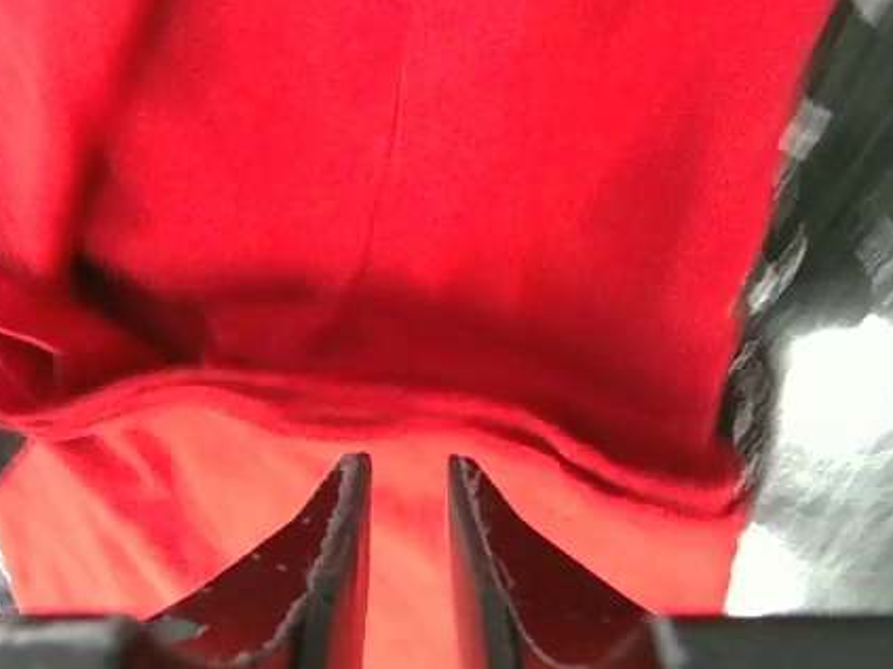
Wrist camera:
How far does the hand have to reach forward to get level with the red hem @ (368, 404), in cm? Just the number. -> 2.5
